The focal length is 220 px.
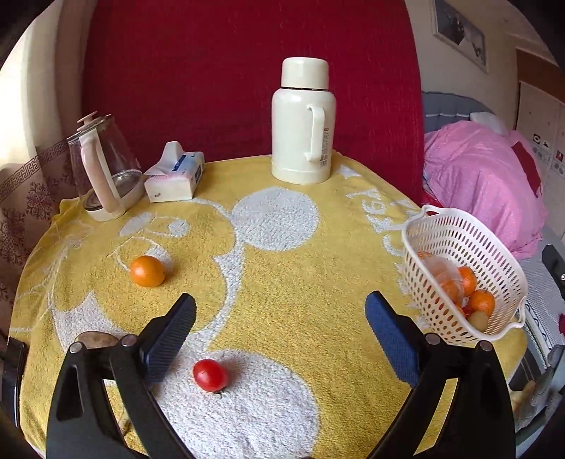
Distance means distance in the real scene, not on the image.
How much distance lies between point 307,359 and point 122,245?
0.293 metres

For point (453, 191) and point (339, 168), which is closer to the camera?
point (339, 168)

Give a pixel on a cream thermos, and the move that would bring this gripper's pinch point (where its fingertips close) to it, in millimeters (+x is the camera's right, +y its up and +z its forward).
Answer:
(303, 120), offset (39, 225, 201)

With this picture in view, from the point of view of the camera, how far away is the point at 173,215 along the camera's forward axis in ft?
1.072

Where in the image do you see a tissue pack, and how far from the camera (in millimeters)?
(177,175), 343 millimeters

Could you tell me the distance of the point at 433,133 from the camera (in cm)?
107.2

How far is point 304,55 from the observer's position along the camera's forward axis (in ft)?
2.290

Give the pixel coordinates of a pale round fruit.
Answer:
[477,319]

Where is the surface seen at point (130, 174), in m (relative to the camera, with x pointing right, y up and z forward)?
(-0.303, 0.117, 0.352)

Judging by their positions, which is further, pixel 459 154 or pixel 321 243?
pixel 459 154

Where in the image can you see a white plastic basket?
(494,247)

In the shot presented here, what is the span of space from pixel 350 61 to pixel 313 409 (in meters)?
1.144

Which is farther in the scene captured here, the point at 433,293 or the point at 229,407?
the point at 433,293

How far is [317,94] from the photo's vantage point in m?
0.314

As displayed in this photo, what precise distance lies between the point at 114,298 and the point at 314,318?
23.9 cm

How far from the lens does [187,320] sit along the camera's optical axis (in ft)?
0.322

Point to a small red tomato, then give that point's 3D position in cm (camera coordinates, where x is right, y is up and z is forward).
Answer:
(209, 375), at (-5.4, -10.8, 13.3)

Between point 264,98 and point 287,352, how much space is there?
0.888 metres

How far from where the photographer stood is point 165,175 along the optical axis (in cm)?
33.9

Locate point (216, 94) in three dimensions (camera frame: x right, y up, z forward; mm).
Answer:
(-255, 558, 722)

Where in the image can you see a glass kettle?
(102, 162)

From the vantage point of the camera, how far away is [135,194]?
13.86 inches

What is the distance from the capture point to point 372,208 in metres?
0.346
